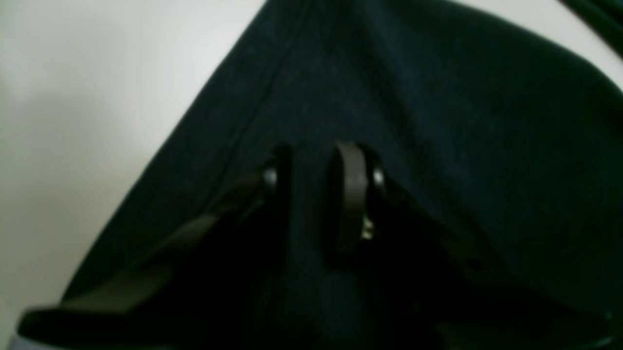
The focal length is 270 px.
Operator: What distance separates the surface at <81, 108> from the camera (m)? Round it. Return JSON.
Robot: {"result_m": 0.13}
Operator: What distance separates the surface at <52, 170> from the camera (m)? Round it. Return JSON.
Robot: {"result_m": 0.12}
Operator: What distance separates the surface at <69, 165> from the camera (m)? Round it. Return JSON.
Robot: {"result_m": 0.12}
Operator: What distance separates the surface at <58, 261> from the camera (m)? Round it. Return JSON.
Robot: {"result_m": 0.11}
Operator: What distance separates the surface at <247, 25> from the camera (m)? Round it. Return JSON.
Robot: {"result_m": 0.13}
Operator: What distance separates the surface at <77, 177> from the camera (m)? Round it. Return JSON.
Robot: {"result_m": 0.12}
